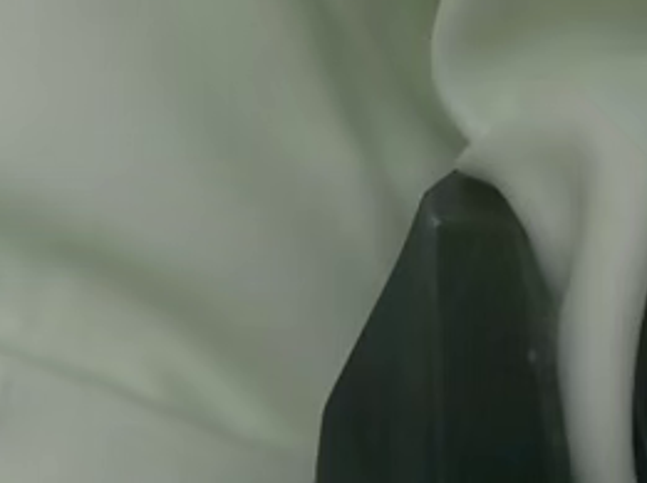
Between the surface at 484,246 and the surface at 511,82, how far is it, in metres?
0.016 m.
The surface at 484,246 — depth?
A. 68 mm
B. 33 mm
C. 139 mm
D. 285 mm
A.
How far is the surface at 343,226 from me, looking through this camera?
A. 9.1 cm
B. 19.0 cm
A.
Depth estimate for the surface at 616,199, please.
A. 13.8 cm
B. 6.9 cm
B.
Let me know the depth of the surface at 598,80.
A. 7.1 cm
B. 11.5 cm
A.
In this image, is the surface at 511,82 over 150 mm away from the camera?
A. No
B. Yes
A.
